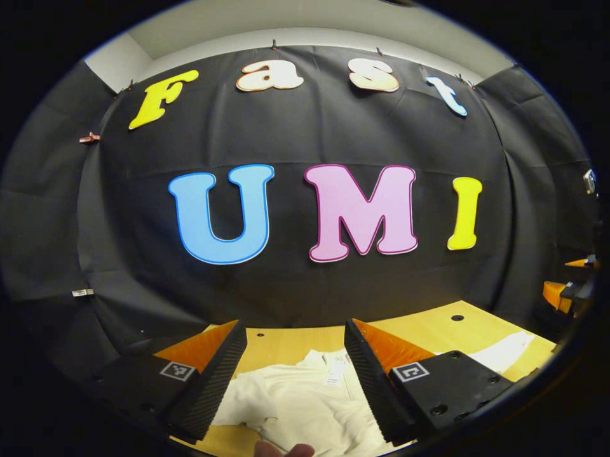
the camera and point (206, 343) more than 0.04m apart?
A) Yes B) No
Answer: A
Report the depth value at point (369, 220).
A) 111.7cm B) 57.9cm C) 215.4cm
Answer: B
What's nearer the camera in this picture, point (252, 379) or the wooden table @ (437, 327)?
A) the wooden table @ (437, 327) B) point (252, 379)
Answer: B
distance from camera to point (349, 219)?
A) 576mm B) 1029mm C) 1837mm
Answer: A
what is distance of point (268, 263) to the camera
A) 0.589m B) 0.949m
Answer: A
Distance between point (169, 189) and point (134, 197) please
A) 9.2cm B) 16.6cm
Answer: B
